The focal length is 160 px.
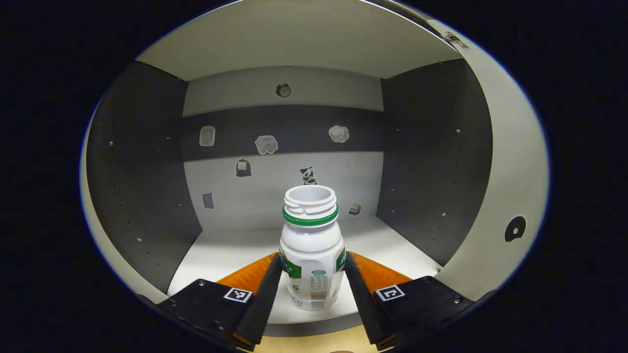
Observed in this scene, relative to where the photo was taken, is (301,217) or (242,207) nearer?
(301,217)

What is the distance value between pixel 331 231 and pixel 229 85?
14.33 inches

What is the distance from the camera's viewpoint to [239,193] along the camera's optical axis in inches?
12.65

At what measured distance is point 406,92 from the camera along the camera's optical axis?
9.58 inches

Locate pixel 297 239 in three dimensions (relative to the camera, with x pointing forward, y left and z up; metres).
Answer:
(0.091, 0.010, -0.043)

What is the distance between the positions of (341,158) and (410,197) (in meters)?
0.184

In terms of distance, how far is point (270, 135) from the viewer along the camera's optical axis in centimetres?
30.1

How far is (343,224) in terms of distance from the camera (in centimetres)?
39.3

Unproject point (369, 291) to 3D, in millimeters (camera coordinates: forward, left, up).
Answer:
(68, -35, -79)

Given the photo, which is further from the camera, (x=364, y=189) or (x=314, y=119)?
(x=364, y=189)

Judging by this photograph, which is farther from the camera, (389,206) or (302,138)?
(389,206)

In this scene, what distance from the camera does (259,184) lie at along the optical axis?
1.071ft

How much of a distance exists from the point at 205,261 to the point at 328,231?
29.7 centimetres

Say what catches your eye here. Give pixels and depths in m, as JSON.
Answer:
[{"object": "cabinet shelf", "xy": [225, 253], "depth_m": 0.257}, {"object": "bottle", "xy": [311, 245], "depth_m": 0.090}]

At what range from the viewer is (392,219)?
0.347 meters

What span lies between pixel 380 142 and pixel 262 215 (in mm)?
354

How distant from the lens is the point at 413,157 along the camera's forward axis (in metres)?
0.272

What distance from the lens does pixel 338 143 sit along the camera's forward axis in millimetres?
337
